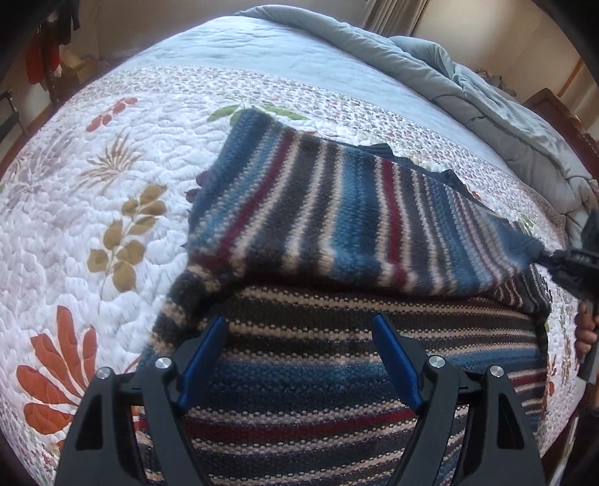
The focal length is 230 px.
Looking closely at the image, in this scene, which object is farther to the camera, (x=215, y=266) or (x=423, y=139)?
(x=423, y=139)

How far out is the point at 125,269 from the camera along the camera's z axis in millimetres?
130

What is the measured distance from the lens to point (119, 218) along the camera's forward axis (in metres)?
0.145

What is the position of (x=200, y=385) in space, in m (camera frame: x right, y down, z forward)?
(-0.038, 0.050, 0.073)

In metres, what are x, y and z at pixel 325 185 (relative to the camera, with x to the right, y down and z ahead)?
(0.023, -0.058, 0.189)

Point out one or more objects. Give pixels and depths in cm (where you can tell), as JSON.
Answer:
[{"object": "floral quilted bed", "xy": [75, 209]}, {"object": "striped knit sweater", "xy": [318, 209], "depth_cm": 17.2}, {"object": "rumpled grey-blue duvet", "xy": [468, 85]}]

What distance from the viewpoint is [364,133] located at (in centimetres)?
30.7

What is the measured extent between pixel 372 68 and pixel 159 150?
30.57 inches

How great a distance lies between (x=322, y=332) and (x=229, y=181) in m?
0.130

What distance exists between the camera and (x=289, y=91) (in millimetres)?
334

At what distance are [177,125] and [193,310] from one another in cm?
22.1

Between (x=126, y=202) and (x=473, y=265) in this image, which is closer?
(x=126, y=202)

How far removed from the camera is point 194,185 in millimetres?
180

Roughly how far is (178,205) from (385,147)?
25.7cm

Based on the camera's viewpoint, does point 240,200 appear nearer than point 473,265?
Yes

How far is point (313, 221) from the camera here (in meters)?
0.165

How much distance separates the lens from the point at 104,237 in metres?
0.134

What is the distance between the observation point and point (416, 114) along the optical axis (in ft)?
1.453
